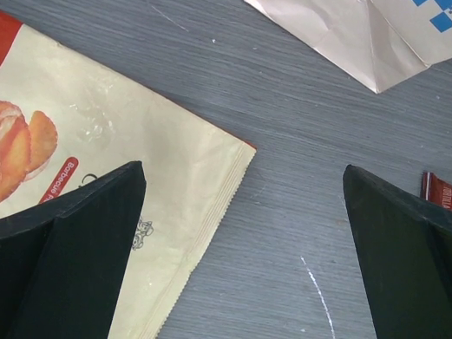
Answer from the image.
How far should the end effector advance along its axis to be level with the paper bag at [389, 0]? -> approx. 0.135 m
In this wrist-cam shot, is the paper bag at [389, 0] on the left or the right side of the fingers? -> right
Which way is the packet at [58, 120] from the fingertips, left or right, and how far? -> left 0.135 m
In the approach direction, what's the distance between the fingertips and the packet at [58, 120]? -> approx. 0.079 m
